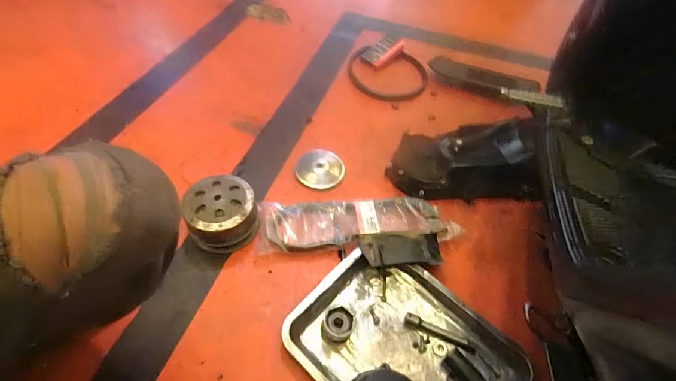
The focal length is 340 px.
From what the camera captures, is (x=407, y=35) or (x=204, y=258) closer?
(x=204, y=258)

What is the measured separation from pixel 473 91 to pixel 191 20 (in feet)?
3.273

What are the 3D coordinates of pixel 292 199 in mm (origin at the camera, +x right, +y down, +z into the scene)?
(-99, 20, 751)

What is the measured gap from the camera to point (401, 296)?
63.4 centimetres

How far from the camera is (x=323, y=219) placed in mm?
693

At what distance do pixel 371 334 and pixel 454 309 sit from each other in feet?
0.499

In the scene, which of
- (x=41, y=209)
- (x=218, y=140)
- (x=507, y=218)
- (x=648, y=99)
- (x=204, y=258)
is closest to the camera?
(x=41, y=209)

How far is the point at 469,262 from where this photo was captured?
68.9 centimetres

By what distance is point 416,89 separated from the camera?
102.5cm

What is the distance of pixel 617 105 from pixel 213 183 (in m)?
0.692

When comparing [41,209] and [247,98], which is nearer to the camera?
[41,209]

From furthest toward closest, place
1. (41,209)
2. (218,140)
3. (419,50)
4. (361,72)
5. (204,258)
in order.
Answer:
(419,50), (361,72), (218,140), (204,258), (41,209)

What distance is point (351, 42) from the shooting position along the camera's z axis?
1169 millimetres

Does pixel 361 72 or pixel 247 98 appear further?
pixel 361 72

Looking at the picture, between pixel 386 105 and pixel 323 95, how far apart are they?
0.181m

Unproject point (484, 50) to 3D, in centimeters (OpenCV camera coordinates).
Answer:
(52.9, -50.7, 123.6)

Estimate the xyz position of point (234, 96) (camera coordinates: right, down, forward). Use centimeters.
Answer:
(-28.7, -26.1, 95.1)

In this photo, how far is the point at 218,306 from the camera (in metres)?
0.593

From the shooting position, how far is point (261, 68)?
3.304ft

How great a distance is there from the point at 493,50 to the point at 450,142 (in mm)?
700

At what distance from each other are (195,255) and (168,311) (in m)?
0.105

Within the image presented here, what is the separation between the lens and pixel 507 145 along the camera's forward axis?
2.615 ft

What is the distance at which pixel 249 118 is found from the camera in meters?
0.898
